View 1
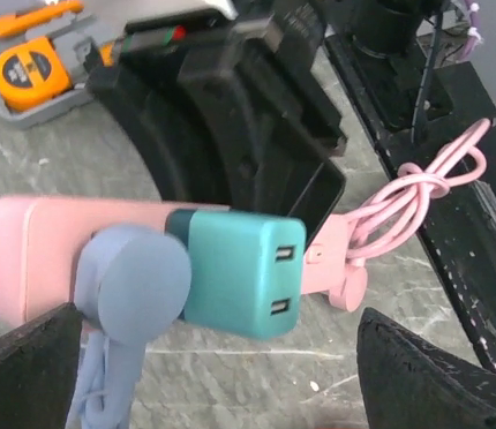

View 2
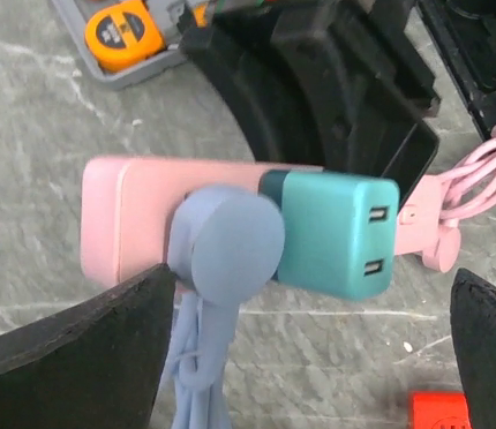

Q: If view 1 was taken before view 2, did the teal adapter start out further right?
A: No
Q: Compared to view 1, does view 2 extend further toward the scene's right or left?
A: Left
